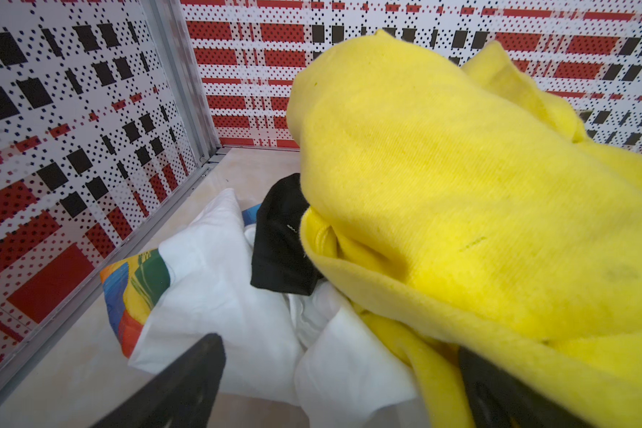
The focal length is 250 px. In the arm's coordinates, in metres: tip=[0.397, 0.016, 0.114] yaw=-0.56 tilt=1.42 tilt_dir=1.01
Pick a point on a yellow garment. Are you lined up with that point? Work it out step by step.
Yellow garment: at (504, 236)
Where the gripper would land if lowered vertically: (336, 411)
Offset right in the image ≈ 0.058 m
Offset up in the image ≈ 0.014 m
Image right, in the arm's axes = (cos(yaw), sin(yaw)) = (cos(-0.56), sin(-0.56)) = (0.847, -0.531)
Image up, in the arm's axes = (-sin(yaw), cos(yaw)) = (0.531, 0.847)
Move = offset right · image right + offset up · image up = 0.058 · (0.847, -0.531) + 0.014 · (0.531, 0.847) = (0.057, -0.019) m
New position = tip + move = (0.397, 0.016) + (0.057, -0.019) = (0.454, -0.003) m
Length of the move = √(0.057² + (-0.019)²) = 0.060 m
Lined up (within 0.02 m)? 0.060 ≥ 0.02, so no
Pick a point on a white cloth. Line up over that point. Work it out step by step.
White cloth: at (211, 301)
Where the gripper would land if lowered vertically: (336, 411)
Offset right in the image ≈ -0.088 m
Offset up in the image ≈ 0.060 m
Image right, in the arm's axes = (cos(yaw), sin(yaw)) = (cos(-0.56), sin(-0.56)) = (0.847, -0.531)
Image up, in the arm's axes = (-sin(yaw), cos(yaw)) = (0.531, 0.847)
Move = offset right · image right + offset up · image up = -0.088 · (0.847, -0.531) + 0.060 · (0.531, 0.847) = (-0.043, 0.098) m
New position = tip + move = (0.397, 0.016) + (-0.043, 0.098) = (0.354, 0.114) m
Length of the move = √((-0.043)² + 0.098²) = 0.107 m
Already lined up (within 0.02 m)? 0.107 ≥ 0.02, so no
